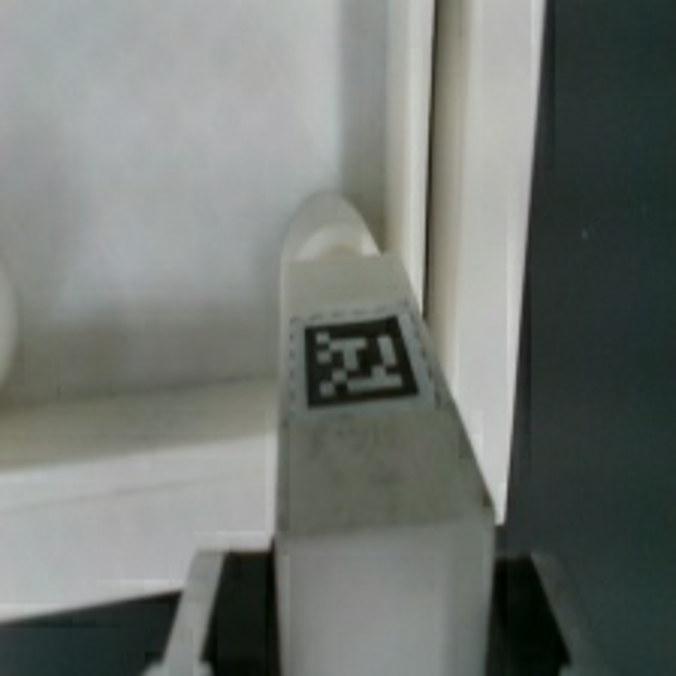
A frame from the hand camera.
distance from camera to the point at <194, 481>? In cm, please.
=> 14.3
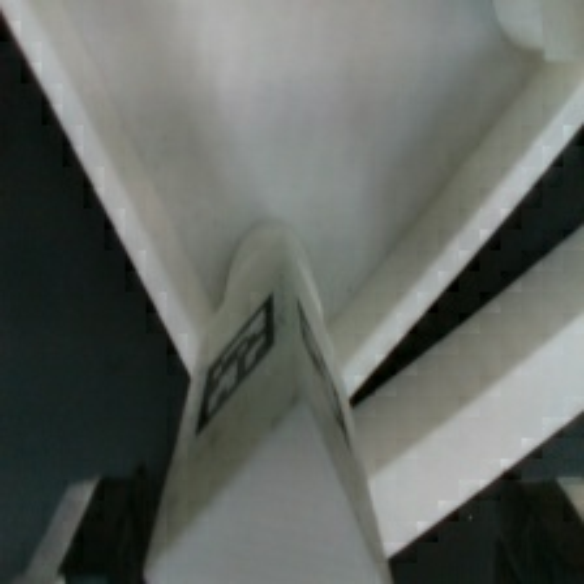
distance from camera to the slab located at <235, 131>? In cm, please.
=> 14.6
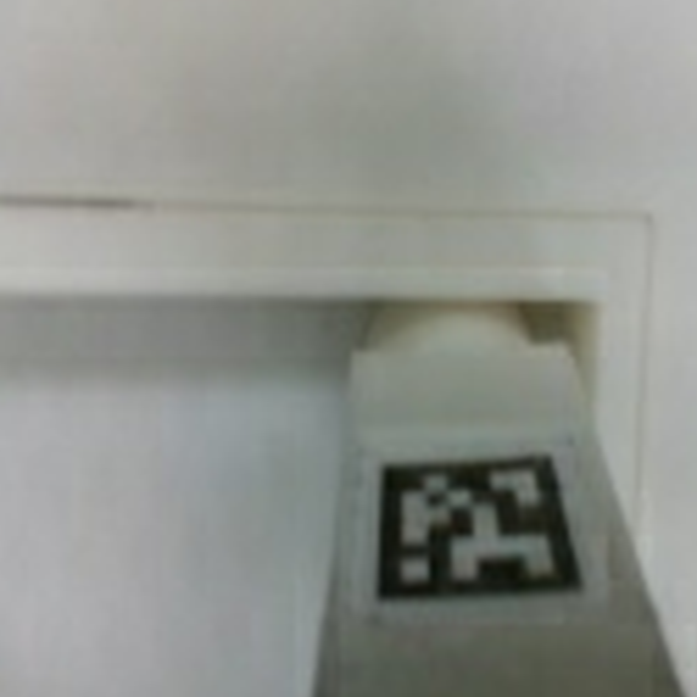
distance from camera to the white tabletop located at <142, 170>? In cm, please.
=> 12.5
